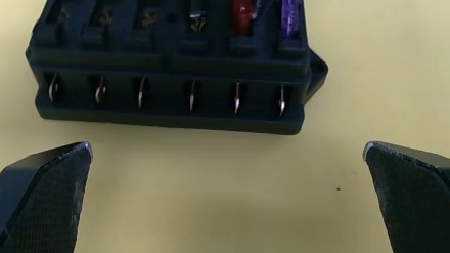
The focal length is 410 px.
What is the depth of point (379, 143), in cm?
9.9
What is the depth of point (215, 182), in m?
0.130
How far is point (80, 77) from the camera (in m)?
0.130
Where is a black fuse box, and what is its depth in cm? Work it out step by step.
Pixel: (170, 53)
Edge pixels: (29, 46), (325, 64)
Span in the image = √((325 - 29)² + (64 - 46)²) = 297 px
Actual span ≈ 9.8 cm
Depth = focal length · actual span / span in the image = 410 · 9.8 / 297 = 13.5 cm
